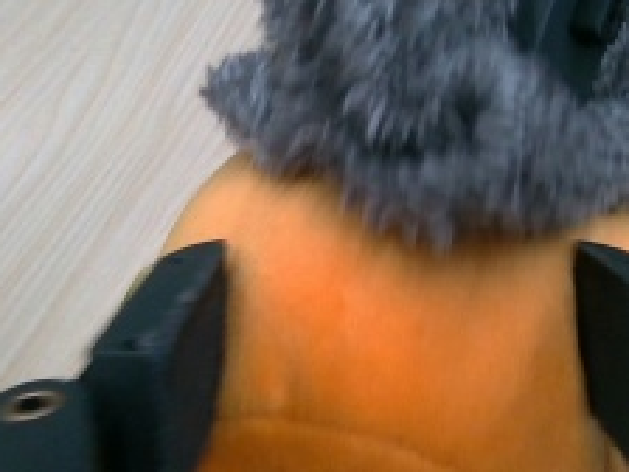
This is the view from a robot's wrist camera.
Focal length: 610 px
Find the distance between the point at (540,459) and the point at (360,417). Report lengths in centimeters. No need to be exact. 3 cm
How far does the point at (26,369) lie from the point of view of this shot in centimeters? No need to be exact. 23 cm
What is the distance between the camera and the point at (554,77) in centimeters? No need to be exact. 10 cm
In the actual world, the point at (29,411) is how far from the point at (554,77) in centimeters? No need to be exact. 9 cm
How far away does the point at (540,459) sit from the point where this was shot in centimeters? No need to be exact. 8 cm
